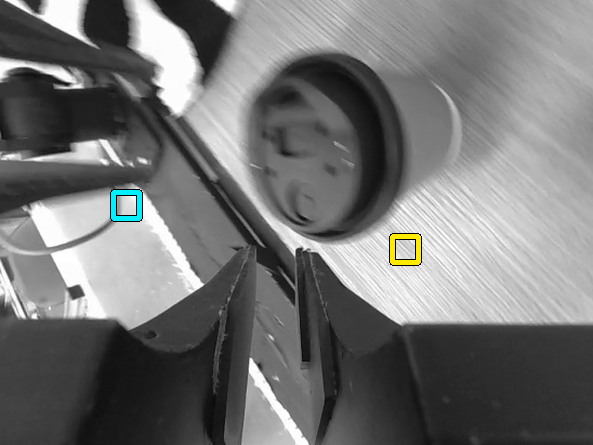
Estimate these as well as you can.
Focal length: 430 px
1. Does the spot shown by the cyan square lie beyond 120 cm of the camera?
No.
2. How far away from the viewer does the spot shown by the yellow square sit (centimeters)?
28.8 cm.
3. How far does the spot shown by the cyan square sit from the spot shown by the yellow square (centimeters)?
42.8 cm.
